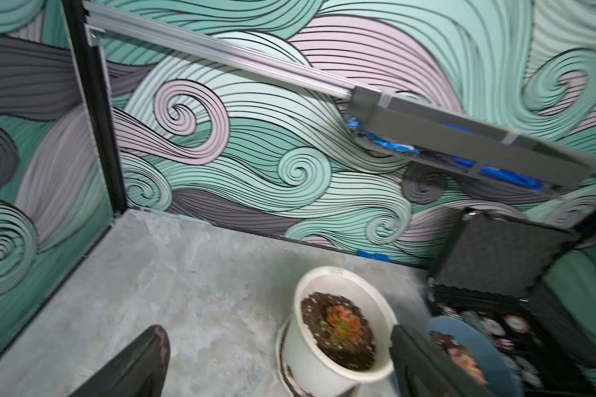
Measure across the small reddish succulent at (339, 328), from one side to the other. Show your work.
Actual size ≈ 5.3 cm
Opposite edges: (330, 336), (356, 316)
Size in the image = √((356 - 330)² + (336 - 316)²) = 33 px
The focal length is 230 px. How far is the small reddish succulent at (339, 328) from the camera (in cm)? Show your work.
Distance from the camera = focal length × actual size / size in the image = 230 × 5.3 / 33 = 36.9 cm
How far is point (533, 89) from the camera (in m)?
0.453
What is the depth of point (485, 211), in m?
0.516
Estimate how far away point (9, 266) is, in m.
0.367
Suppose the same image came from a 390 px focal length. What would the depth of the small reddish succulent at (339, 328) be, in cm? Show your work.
Distance from the camera = focal length × actual size / size in the image = 390 × 5.3 / 33 = 62.6 cm
